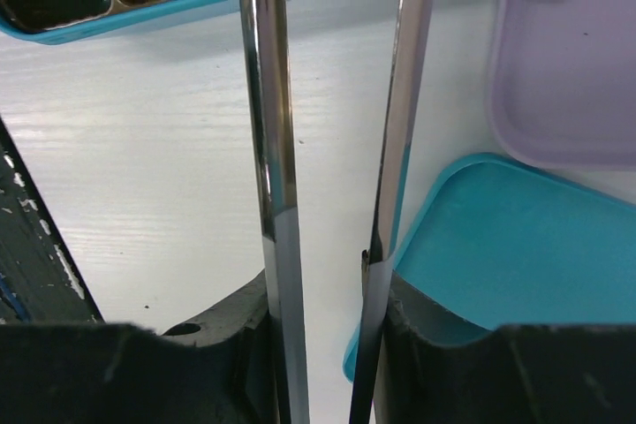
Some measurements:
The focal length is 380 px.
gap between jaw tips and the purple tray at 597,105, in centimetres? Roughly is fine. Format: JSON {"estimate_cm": 14}
